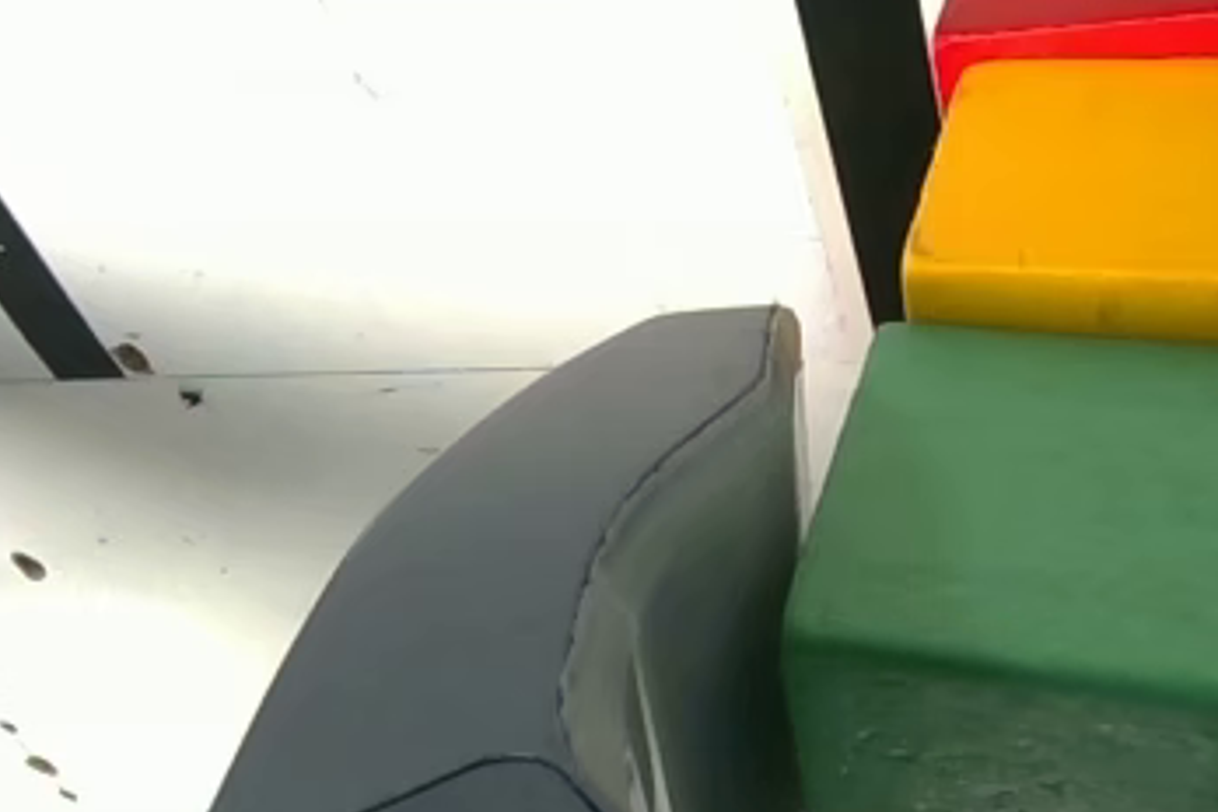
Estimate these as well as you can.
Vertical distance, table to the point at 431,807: 14.7 cm
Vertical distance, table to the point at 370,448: 0.0 cm
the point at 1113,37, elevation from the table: 4.0 cm
